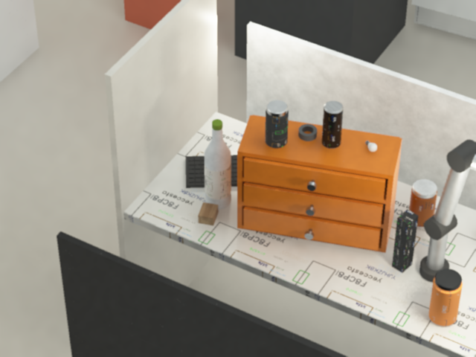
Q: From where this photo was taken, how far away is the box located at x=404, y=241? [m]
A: The camera is 3.74 metres from the box located at x=404, y=241.
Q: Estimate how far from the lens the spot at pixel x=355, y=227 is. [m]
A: The camera is 3.82 metres from the spot at pixel x=355, y=227.
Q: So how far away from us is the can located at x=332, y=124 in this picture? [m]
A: The depth is 3.69 metres.
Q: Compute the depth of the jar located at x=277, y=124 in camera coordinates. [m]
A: Estimated at 3.69 metres.
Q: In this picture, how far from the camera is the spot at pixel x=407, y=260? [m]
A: I'd estimate 3.81 metres.
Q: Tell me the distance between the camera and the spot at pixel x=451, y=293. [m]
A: It's about 3.58 metres away.
